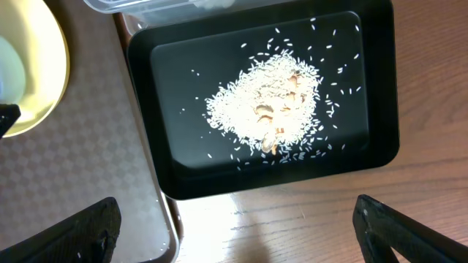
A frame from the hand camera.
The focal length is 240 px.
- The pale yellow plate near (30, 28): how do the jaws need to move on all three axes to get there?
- Left by 23.0 centimetres; up by 6.6 centimetres; forward by 21.7 centimetres.
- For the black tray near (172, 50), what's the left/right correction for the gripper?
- Left by 7.0 centimetres.
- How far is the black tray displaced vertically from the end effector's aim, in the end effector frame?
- Up by 4.2 centimetres.
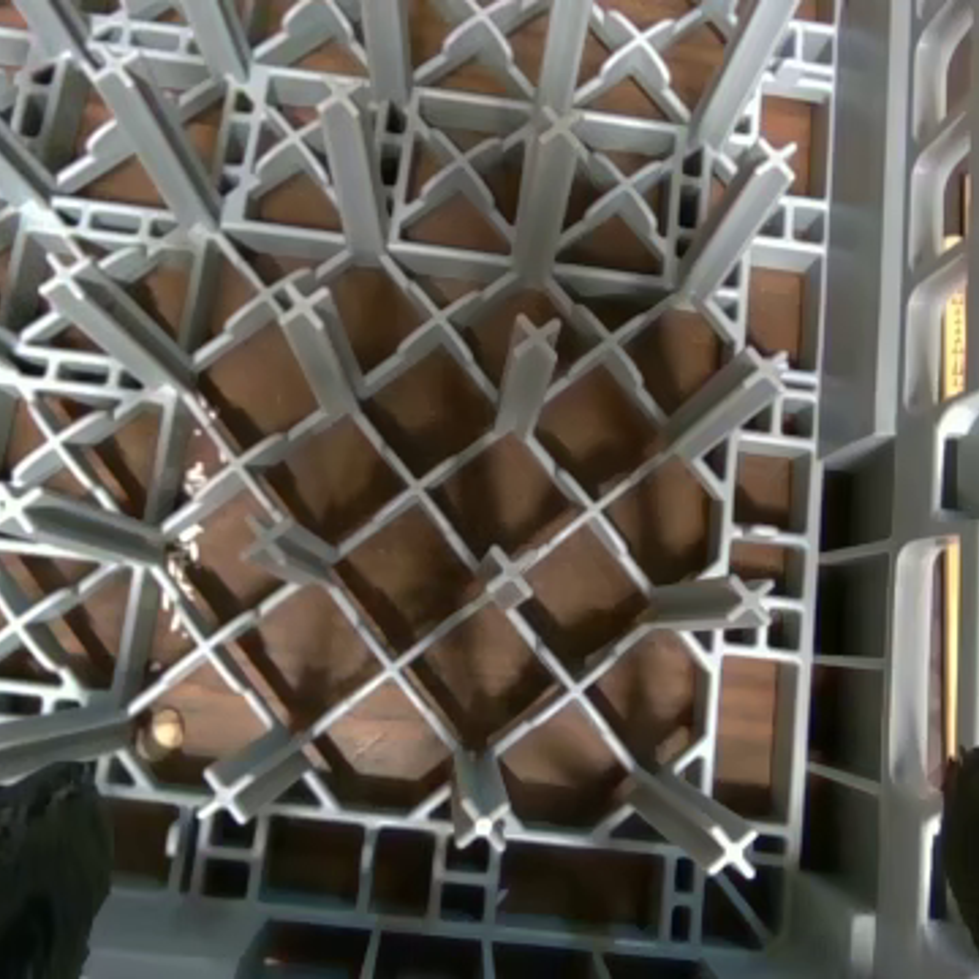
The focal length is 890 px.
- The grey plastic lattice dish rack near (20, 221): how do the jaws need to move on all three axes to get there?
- Left by 15.4 centimetres; up by 2.7 centimetres; forward by 21.4 centimetres.
